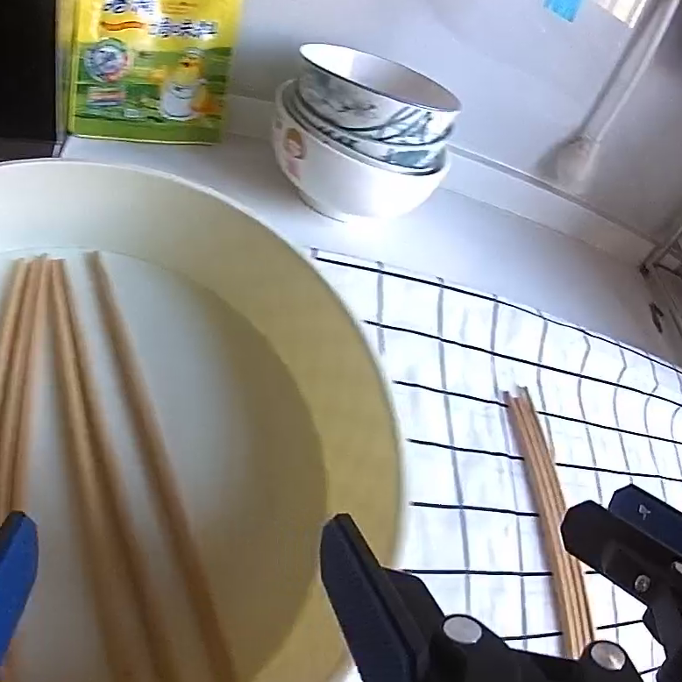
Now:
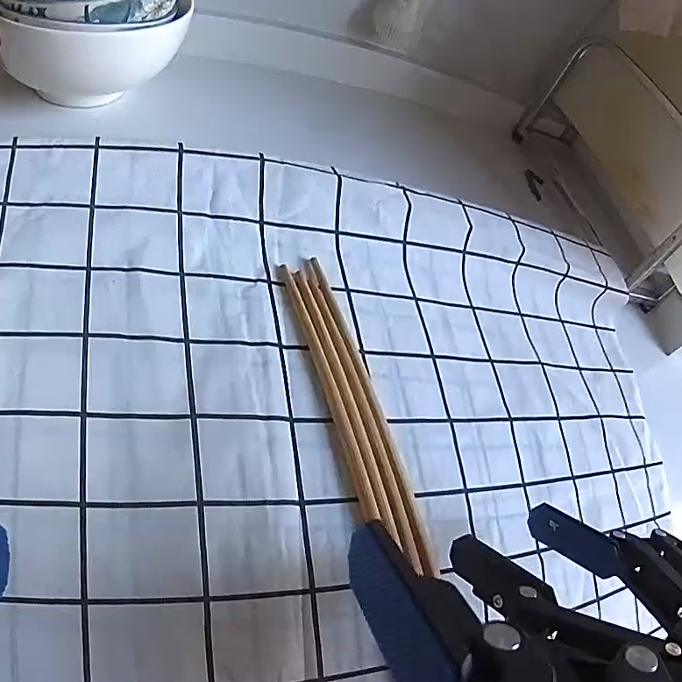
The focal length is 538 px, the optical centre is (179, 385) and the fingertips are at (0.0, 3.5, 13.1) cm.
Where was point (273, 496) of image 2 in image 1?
[506, 569]
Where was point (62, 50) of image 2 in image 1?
[361, 180]
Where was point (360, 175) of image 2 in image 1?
[557, 319]
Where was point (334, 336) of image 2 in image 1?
[541, 451]
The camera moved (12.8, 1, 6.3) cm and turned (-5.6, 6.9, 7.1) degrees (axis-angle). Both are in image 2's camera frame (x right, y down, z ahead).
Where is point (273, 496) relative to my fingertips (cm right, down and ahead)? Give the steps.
Match in image 1: (506, 569)
Lens distortion: too large to triangulate
Depth ≈ 22.5 cm
Right of the camera ≈ 4.0 cm
Down from the camera ≈ 4.8 cm
From the fingertips = (right, down, depth) − fingertips = (4.0, 4.8, 22.5) − (0.0, 3.5, 13.1) = (4.0, 1.3, 9.4) cm
Between the fingers? no
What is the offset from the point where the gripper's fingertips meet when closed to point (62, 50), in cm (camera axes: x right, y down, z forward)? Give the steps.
Match in image 1: (361, 180)
Lens distortion: too large to triangulate
Depth ≈ 25.6 cm
Right of the camera ≈ -6.6 cm
Down from the camera ≈ -18.9 cm
From the fingertips = (right, down, depth) − fingertips = (-6.6, -18.9, 25.6) − (0.0, 3.5, 13.1) = (-6.6, -22.4, 12.5) cm
Between the fingers? no
